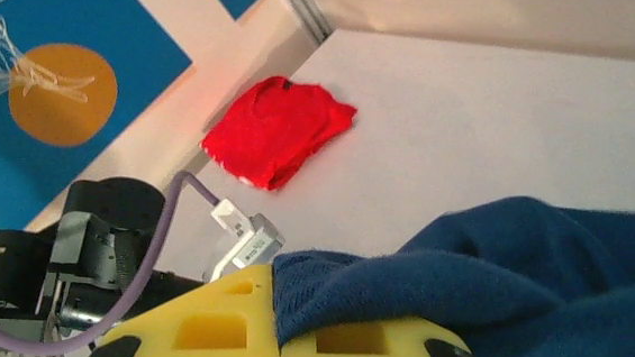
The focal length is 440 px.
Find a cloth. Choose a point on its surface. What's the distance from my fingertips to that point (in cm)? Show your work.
Where the fingertips would meet: at (281, 288), depth: about 9.4 cm
Cloth: at (281, 121), depth: about 66.4 cm
Ahead = object depth - fingertip depth = 66.4 - 9.4 = 57.0 cm
Right of the fingertips: about 0.8 cm
Down from the fingertips: about -4.6 cm
Total distance = sqrt(ahead^2 + right^2 + down^2) = sqrt(57.0^2 + 0.8^2 + (-4.6)^2) = 57.2 cm
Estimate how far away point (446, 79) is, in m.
0.577
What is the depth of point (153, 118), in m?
0.770
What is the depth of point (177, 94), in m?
0.781
